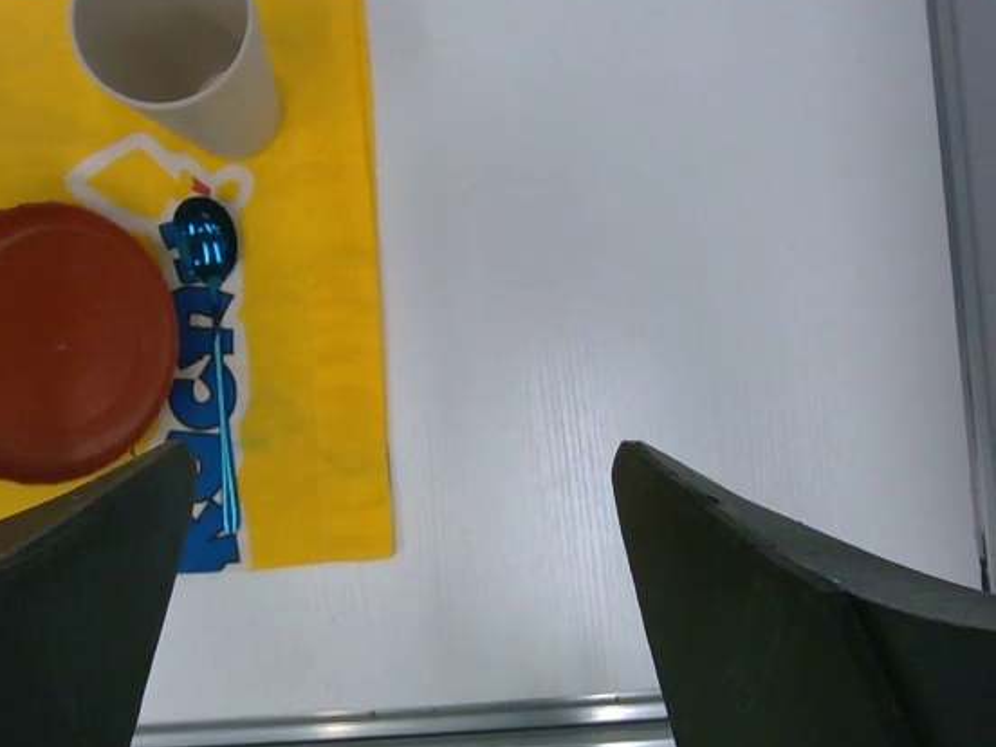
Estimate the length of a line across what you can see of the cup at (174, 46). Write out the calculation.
True span ~ 8.5 cm
Edge pixels: (85, 69), (260, 25)
Apparent span = sqrt((260 - 85)**2 + (69 - 25)**2) = 180 px
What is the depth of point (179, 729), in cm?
44.4
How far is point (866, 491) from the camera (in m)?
0.44
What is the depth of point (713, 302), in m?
0.45
